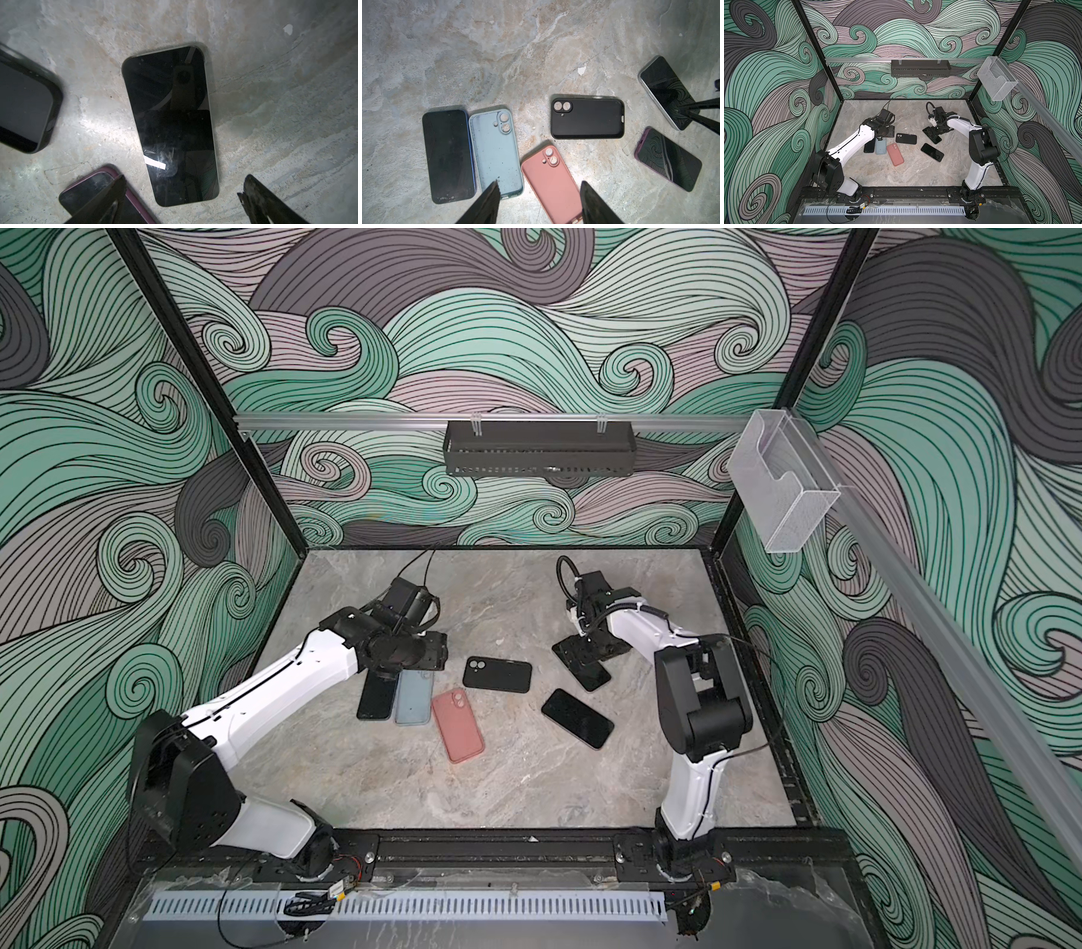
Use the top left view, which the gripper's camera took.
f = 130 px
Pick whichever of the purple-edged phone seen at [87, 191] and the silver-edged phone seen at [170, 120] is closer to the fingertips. silver-edged phone
